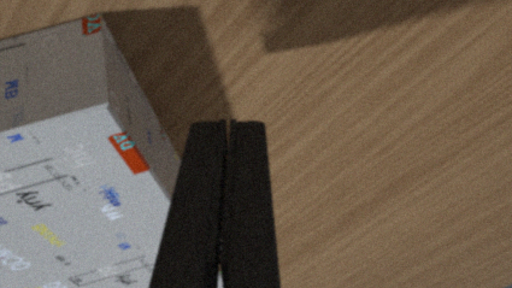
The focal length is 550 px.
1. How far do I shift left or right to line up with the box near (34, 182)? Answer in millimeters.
Left by 47 mm.
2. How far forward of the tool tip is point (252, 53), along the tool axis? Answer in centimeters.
Roughly 3.2 cm.
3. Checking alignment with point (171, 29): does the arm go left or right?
Left.
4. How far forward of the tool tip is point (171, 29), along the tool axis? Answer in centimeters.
Roughly 2.3 cm.
